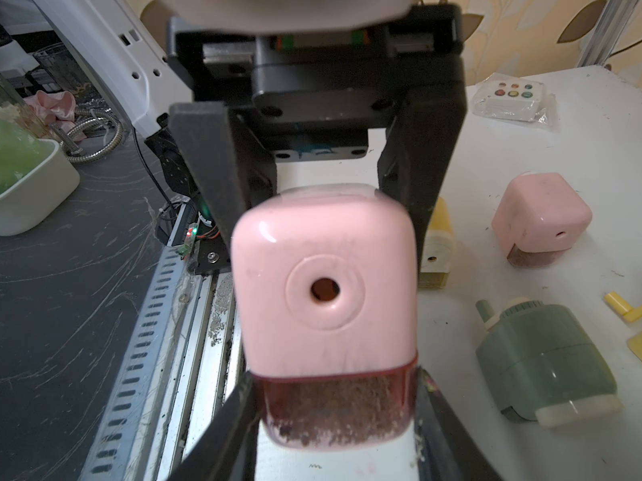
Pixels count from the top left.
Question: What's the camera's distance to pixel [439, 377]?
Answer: approx. 24.7 centimeters

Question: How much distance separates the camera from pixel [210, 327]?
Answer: approx. 31.8 centimeters

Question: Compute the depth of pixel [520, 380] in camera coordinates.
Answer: approx. 18.2 centimeters

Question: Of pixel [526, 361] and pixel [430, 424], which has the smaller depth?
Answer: pixel [430, 424]

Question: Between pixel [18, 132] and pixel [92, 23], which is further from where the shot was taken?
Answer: pixel [18, 132]

